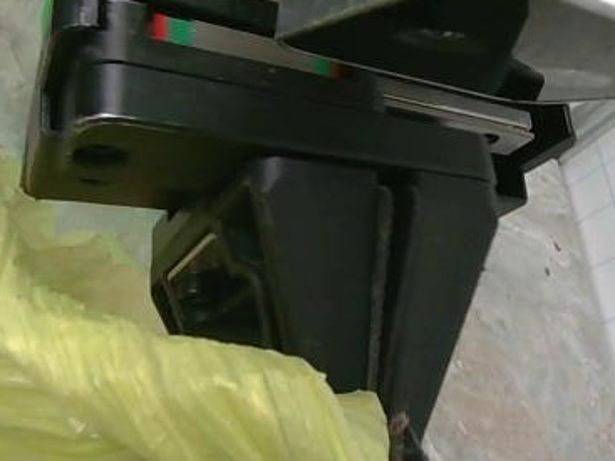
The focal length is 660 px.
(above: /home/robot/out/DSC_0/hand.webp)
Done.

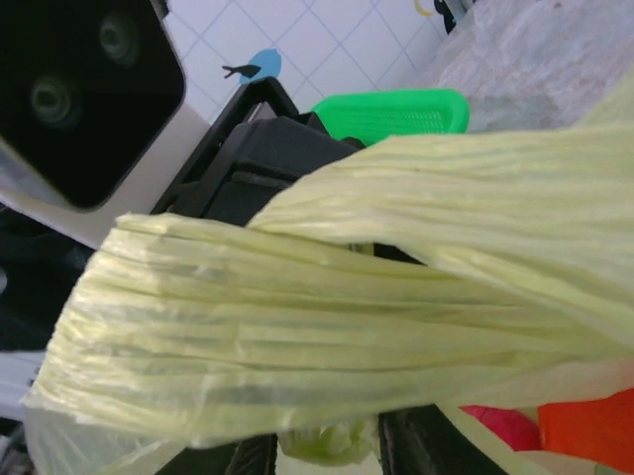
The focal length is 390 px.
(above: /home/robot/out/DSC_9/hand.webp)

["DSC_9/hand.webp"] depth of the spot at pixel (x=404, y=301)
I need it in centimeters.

6.7

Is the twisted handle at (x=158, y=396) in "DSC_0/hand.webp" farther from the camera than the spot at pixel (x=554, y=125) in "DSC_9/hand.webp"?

Nope

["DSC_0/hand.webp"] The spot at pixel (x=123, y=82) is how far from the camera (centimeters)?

9.0

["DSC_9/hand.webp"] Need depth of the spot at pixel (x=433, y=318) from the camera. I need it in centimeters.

6.7

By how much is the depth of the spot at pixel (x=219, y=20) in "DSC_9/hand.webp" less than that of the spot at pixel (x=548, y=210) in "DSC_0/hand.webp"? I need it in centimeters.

15.8

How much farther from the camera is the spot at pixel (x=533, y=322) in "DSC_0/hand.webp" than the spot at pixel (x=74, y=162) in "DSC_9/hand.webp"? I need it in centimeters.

54.0

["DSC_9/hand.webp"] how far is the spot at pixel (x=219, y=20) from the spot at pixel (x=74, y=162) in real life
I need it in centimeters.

61.4

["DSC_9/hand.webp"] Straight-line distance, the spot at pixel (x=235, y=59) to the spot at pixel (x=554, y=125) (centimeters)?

46.4

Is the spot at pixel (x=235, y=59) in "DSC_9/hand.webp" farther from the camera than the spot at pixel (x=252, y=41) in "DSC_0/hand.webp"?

Yep

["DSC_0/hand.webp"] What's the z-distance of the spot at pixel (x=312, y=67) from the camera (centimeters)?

10.7

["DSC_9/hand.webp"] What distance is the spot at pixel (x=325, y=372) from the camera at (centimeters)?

6.1

